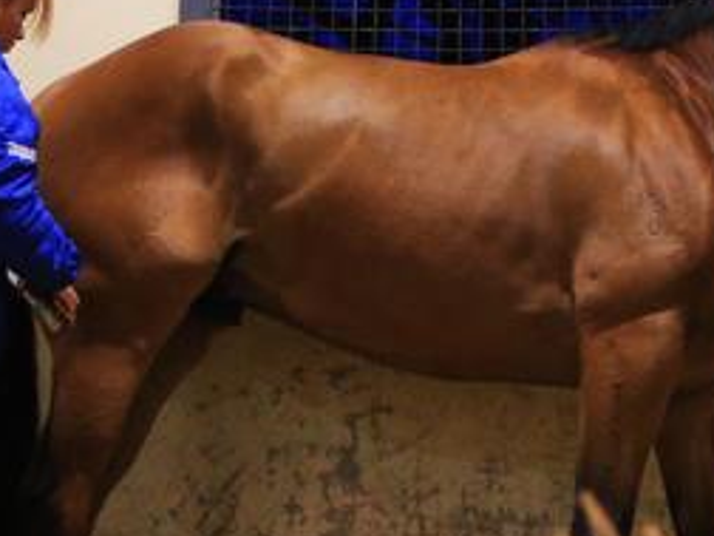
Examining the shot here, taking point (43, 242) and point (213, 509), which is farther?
point (213, 509)

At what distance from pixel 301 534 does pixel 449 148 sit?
89 cm

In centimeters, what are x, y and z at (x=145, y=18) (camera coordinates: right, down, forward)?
(-46, -55, 399)

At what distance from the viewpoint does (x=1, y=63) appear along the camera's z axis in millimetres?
3128

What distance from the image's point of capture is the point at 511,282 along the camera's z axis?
3.31m

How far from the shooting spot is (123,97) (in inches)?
137

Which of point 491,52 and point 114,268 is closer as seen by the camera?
point 114,268

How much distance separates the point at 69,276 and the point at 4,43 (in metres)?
0.51

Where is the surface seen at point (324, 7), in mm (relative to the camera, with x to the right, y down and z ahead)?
(-74, -593, 4121)

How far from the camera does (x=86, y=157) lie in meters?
3.44

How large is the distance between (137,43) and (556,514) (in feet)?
4.17

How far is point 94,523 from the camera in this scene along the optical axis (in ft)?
11.6

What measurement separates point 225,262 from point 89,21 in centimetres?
83

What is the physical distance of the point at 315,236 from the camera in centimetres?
338

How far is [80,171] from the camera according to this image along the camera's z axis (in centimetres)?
343

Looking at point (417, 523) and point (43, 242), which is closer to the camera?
point (43, 242)

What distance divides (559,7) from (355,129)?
33.4 inches

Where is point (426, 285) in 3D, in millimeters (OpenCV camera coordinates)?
(128, 31, 3346)

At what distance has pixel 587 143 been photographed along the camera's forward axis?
3319 millimetres

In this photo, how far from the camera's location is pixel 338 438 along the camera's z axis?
3.78 m

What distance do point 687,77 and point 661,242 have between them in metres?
0.42
